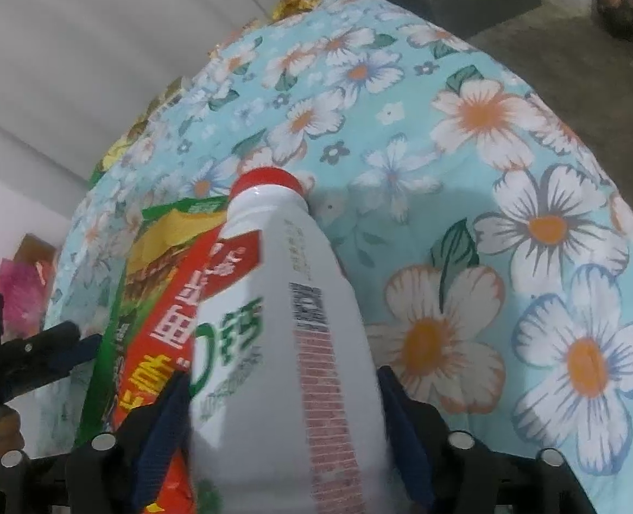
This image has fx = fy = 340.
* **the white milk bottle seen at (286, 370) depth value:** 85 mm
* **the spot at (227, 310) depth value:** 99 mm
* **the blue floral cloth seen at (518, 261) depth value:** 136 mm
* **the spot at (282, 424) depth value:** 74 mm
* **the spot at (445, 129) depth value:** 190 mm
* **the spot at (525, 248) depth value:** 136 mm
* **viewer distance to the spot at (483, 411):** 116 mm
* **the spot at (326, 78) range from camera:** 278 mm
